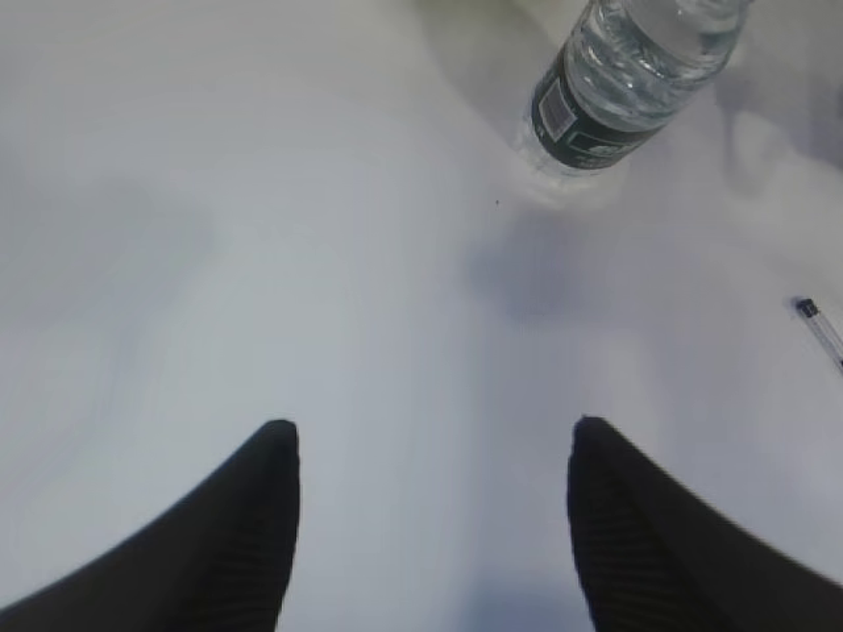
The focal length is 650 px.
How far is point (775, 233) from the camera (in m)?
0.374
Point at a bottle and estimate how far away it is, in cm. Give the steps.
Location: (636, 58)
Opposite edges: (570, 38), (680, 107)
Size in pixels = sqrt((680 - 570)**2 + (107 - 38)**2) = 130 px
Actual size ~ 5.5 cm
Distance = focal length * actual size / size in pixels = 650 * 5.5 / 130 = 27.5 cm
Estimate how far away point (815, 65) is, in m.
0.391
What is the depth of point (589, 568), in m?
0.108
